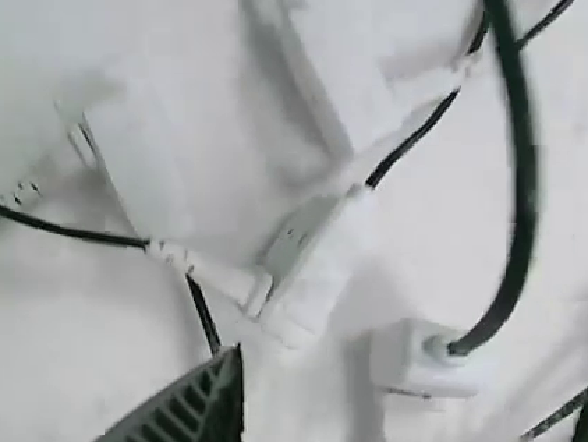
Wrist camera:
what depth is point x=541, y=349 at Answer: roughly 23.1 cm
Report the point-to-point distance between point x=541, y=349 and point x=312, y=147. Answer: roughly 11.2 cm
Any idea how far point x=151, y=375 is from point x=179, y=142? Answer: roughly 8.3 cm
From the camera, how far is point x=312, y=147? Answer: roughly 22.7 cm
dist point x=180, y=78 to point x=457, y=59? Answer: roughly 9.9 cm
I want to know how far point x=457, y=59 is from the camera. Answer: roughly 23.1 cm
